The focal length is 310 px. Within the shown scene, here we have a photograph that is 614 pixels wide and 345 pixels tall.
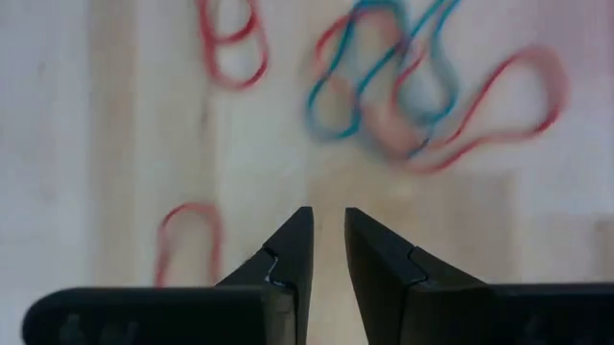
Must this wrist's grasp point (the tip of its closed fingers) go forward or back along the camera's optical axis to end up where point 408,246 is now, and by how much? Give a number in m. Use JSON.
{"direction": "back", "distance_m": 0.033}

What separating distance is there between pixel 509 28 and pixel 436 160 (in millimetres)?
68

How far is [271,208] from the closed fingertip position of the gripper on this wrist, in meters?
0.05

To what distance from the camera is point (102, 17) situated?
0.533ft

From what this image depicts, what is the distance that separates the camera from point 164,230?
0.502 feet

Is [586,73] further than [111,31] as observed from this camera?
No

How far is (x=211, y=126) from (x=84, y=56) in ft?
0.27

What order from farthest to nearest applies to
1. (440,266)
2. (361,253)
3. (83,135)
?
(83,135) > (361,253) > (440,266)

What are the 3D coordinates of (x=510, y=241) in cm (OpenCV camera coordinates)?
(8.9, 3.1, 13.5)

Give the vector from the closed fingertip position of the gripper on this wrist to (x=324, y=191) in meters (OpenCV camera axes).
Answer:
(-0.002, -0.009, 0.036)

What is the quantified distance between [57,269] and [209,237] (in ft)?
0.28

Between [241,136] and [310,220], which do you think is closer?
[310,220]

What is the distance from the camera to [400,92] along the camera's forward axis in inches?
5.62

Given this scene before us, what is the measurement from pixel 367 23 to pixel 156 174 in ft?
0.41

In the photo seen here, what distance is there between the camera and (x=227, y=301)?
1.34 inches

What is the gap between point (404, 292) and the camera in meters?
0.06

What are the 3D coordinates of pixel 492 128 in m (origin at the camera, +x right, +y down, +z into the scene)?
(0.083, -0.019, 0.138)

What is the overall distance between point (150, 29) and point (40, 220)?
11.5 cm

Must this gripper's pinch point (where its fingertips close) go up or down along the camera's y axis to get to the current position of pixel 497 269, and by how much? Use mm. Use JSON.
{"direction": "down", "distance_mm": 24}

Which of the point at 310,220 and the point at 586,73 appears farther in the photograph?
the point at 586,73

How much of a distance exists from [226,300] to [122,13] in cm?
18.1

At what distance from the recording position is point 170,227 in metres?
0.15

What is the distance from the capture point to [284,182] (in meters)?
0.15

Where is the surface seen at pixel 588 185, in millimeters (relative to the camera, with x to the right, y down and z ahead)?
(121, 6, 132)

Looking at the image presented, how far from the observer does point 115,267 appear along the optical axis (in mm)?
155

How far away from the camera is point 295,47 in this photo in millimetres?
149

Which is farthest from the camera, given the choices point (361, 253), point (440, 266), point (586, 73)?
point (586, 73)
